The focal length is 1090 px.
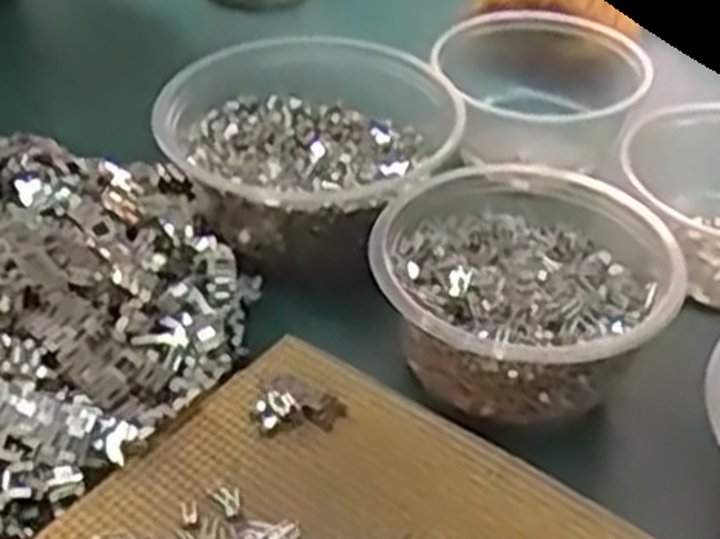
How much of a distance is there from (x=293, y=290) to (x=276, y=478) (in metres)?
0.10

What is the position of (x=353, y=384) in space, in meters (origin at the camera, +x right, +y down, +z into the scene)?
(-0.002, 0.045, 0.427)

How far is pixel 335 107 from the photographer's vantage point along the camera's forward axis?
0.53 meters

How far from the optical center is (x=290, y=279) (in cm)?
46.2

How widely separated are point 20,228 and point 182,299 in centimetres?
7.0

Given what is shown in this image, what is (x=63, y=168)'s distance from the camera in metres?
0.47

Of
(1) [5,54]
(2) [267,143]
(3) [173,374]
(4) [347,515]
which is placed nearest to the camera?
(4) [347,515]

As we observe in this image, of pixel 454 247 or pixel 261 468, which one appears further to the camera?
pixel 454 247

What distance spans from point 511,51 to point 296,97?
132 millimetres

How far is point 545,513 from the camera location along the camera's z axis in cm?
38.0

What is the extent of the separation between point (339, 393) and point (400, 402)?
0.077 feet

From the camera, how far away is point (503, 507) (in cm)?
38.1

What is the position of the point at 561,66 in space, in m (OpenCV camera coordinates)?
(0.110, -0.111, 0.603)

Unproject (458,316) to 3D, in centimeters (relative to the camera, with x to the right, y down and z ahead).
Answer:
(3.6, 1.7, 39.8)

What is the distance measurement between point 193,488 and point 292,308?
10.6 centimetres

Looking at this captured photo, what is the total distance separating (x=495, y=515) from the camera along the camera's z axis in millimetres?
379

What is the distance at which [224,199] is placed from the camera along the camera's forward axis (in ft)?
1.49

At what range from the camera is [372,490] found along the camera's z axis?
0.39 m

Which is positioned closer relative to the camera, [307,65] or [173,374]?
[173,374]

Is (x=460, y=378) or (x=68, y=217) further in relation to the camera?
(x=68, y=217)

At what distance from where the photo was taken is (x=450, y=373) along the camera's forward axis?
39.5 centimetres

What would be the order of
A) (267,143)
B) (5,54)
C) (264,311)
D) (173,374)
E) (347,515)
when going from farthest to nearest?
1. (5,54)
2. (267,143)
3. (264,311)
4. (173,374)
5. (347,515)

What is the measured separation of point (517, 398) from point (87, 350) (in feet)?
0.52
